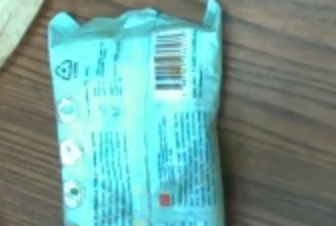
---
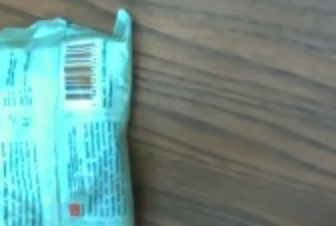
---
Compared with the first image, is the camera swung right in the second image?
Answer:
yes
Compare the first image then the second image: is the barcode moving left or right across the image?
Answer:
left
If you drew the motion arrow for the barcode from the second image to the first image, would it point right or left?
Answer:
right
